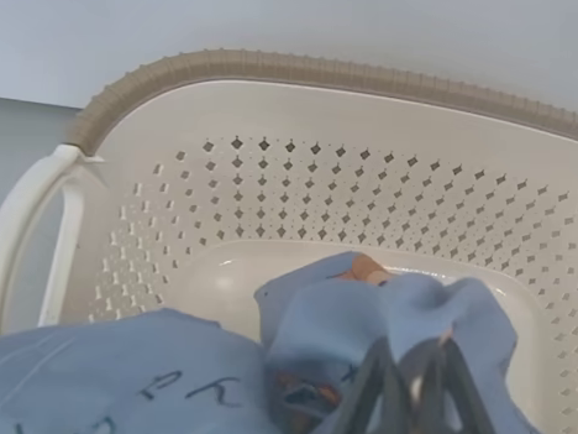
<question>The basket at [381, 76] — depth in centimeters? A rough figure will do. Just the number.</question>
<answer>26</answer>
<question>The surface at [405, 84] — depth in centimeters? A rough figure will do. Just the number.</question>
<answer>26</answer>
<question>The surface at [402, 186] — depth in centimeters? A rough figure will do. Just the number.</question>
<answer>31</answer>
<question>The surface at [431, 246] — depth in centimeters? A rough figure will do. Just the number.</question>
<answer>35</answer>
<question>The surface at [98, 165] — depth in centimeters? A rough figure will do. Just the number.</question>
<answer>24</answer>
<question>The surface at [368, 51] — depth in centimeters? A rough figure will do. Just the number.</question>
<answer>28</answer>
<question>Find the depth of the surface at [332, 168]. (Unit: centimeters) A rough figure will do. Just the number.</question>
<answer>31</answer>
